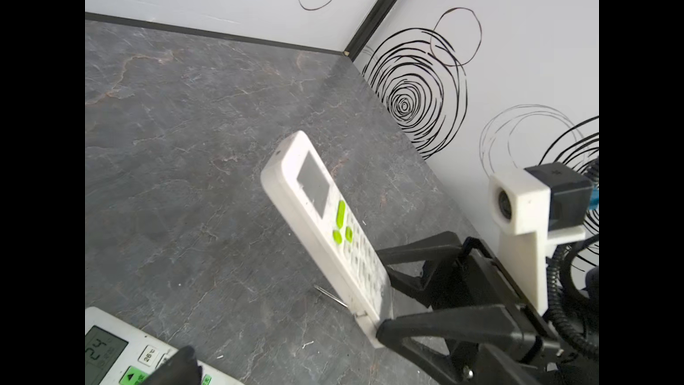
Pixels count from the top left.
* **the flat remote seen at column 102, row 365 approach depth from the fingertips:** 74 mm
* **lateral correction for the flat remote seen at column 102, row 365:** left
